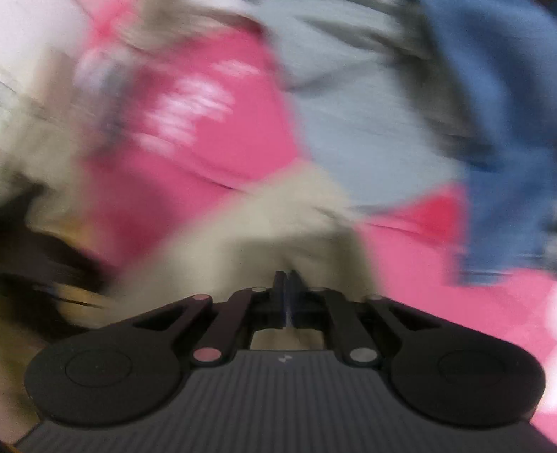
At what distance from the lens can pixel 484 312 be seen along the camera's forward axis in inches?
6.43

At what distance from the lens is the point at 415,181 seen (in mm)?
210

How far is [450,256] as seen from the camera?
0.190 metres

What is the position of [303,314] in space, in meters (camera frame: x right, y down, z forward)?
(0.009, 0.033, 0.094)

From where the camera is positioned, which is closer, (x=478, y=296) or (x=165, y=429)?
(x=165, y=429)

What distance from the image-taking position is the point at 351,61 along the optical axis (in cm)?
20.4

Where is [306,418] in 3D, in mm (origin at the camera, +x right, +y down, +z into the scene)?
(5, 37, 41)

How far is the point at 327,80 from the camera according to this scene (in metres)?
0.218

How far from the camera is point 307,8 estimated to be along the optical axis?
0.706 ft

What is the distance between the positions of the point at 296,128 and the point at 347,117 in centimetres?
5.0

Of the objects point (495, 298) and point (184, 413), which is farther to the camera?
point (495, 298)

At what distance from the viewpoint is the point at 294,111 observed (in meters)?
0.240

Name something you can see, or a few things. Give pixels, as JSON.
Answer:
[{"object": "cream garment", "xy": [266, 224]}]

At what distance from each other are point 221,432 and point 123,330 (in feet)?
0.143

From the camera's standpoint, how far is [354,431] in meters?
0.036

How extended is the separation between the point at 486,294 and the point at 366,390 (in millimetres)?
199

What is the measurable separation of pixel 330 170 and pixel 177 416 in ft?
0.741
